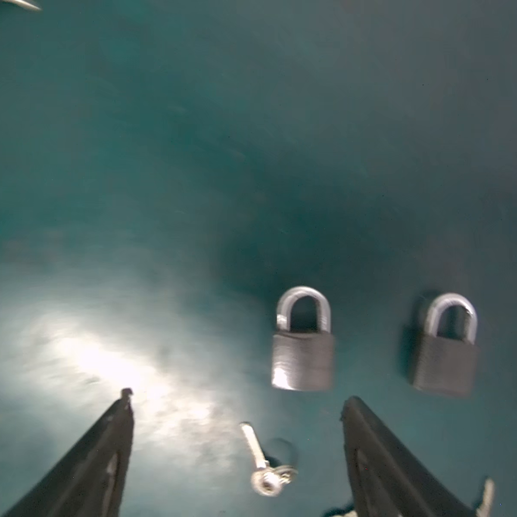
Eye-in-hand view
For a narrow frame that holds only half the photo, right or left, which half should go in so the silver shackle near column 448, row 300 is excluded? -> left
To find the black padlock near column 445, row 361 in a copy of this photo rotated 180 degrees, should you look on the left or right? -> left
